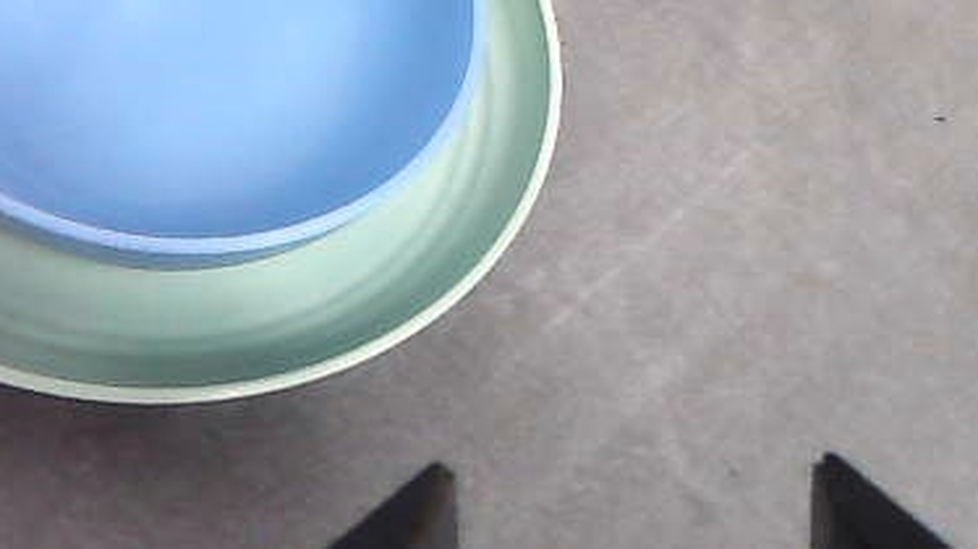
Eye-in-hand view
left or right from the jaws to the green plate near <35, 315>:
left
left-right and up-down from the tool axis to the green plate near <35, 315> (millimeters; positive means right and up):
(-123, -33)
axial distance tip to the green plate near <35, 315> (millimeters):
113
